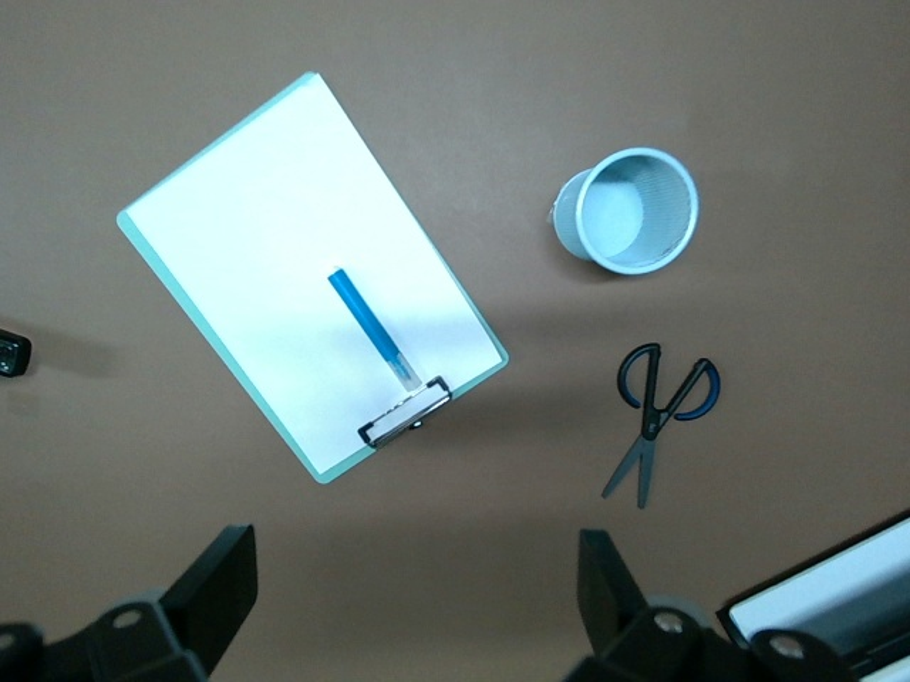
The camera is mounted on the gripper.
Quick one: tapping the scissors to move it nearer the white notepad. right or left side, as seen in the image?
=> right
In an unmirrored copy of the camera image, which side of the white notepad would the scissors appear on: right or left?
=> right
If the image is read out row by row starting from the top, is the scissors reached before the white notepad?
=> no
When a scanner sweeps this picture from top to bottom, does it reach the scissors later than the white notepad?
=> yes
